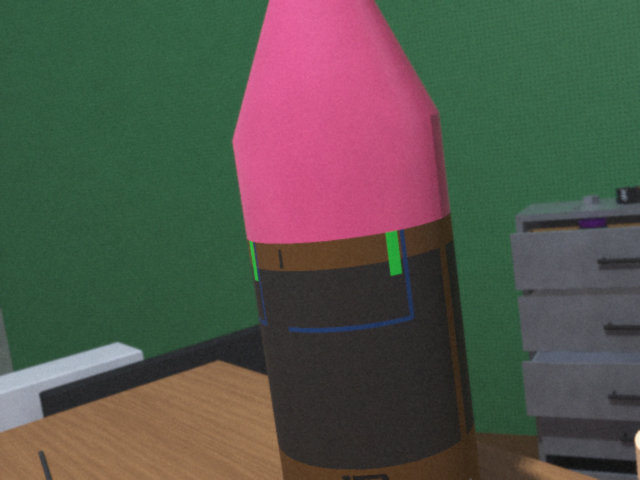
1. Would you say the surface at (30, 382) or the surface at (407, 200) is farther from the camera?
the surface at (30, 382)
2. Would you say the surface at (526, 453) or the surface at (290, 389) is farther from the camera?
the surface at (526, 453)
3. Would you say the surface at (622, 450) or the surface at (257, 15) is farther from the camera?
the surface at (257, 15)
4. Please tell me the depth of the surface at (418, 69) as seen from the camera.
2.57m
